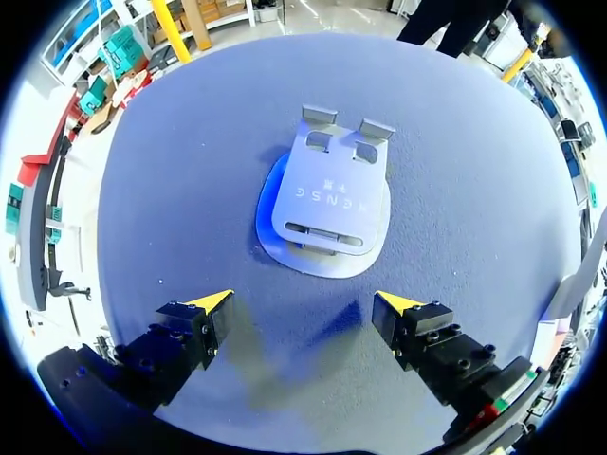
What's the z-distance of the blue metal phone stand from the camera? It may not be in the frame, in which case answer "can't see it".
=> About 10.7 centimetres from the camera.
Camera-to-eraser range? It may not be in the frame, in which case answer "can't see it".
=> can't see it
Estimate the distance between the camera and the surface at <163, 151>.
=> It's about 13.3 centimetres away.
